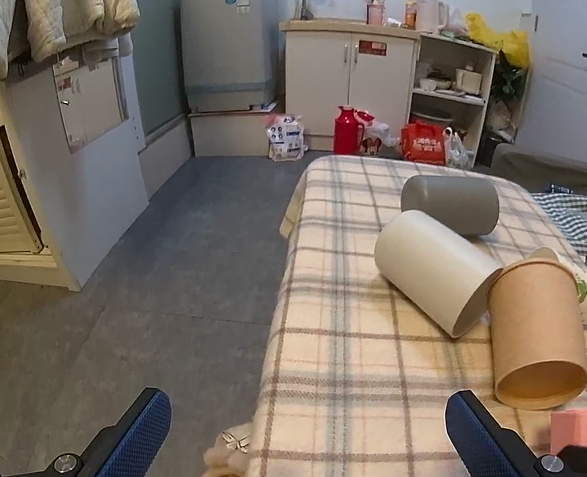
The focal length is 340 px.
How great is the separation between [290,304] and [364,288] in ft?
0.230

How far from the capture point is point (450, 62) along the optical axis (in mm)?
1742

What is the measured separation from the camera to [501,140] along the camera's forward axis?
6.190 ft

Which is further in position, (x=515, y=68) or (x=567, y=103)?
(x=515, y=68)

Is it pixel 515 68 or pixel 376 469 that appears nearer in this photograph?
pixel 376 469

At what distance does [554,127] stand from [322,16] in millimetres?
1533

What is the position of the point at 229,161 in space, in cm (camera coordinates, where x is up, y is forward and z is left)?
(45.5, 191.5, 36.8)

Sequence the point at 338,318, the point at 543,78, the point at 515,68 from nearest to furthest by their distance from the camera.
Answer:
the point at 338,318 → the point at 543,78 → the point at 515,68

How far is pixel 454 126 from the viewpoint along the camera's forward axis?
6.323ft

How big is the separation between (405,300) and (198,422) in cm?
61.5

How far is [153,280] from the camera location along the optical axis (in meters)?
1.072

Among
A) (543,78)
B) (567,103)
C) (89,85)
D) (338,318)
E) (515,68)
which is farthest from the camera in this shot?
(515,68)

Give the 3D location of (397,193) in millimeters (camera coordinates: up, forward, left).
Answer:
(66, 457, -144)

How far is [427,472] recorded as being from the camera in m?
0.161

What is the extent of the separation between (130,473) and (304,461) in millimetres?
139

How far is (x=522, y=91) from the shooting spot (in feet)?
5.421

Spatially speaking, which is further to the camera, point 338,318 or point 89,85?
point 89,85

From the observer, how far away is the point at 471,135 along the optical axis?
1.897 meters

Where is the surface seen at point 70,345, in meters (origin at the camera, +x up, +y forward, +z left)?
(-0.294, 0.836, 0.694)

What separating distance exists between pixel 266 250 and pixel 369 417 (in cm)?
101.4

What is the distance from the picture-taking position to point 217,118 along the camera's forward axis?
1.869 m

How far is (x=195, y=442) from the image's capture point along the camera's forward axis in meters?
0.626

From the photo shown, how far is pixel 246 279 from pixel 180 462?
1.989 feet
